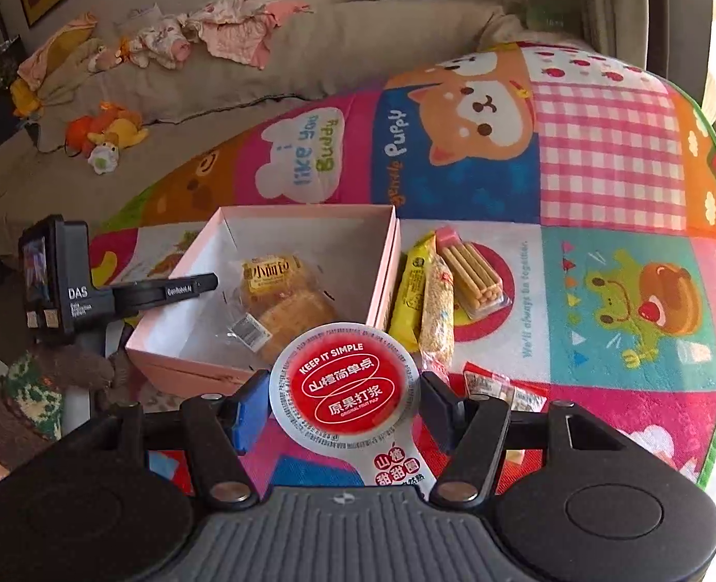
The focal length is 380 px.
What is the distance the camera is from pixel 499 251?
0.39m

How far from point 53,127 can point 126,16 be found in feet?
2.32

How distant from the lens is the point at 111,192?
887mm

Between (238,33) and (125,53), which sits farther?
(125,53)

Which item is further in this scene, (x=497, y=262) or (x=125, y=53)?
(x=125, y=53)

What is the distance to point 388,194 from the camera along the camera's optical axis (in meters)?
0.45

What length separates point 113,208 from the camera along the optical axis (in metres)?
0.81

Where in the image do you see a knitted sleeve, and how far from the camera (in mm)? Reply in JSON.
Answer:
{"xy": [30, 393], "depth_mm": 197}

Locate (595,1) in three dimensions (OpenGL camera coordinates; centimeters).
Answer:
(51.4, 61.0, -52.4)

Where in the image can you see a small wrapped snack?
[505, 388]

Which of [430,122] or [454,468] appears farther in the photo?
[430,122]

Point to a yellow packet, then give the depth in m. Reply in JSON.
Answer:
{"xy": [409, 290], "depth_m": 0.349}

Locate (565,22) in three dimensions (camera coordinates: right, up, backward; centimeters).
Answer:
(53.1, 66.8, -69.1)

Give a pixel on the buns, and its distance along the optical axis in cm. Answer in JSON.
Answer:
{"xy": [283, 295], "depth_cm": 35.2}

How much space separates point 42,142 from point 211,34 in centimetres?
129.9

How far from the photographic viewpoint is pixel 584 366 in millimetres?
285

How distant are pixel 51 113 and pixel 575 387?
7.349ft

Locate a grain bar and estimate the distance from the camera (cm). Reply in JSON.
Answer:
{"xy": [438, 311], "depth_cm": 31.9}

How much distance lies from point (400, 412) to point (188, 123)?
51.82 inches

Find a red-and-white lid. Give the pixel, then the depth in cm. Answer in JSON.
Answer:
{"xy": [347, 386], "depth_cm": 12.3}

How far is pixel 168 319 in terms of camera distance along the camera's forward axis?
32.9 cm

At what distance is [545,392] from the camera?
0.28 meters

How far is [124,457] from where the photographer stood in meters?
0.06
